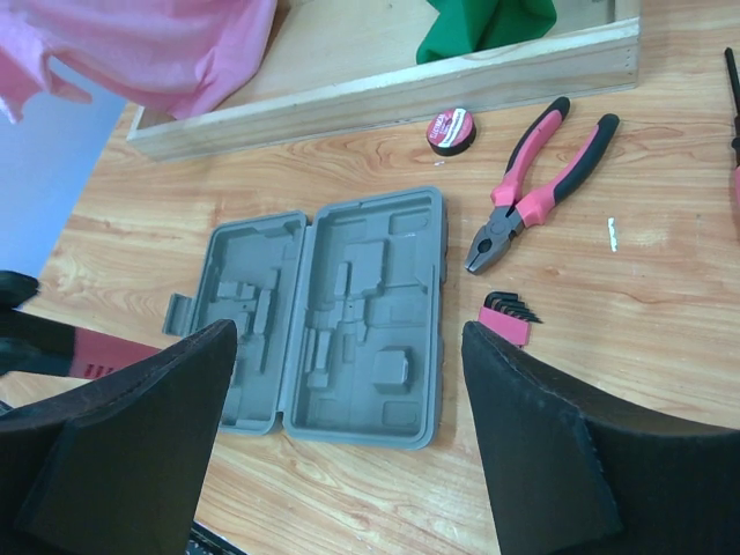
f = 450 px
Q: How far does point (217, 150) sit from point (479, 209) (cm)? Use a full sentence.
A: The direct distance between point (479, 209) and point (217, 150) works out to 34.5 cm.
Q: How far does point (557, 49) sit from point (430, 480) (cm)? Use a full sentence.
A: The direct distance between point (430, 480) and point (557, 49) works out to 32.0 cm.
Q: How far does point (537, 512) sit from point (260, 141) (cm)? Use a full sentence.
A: The direct distance between point (260, 141) and point (537, 512) works out to 49.7 cm.
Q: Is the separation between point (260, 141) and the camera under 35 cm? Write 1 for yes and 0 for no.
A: 0
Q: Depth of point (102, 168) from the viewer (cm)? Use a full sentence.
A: The distance from the camera to point (102, 168) is 68.5 cm.
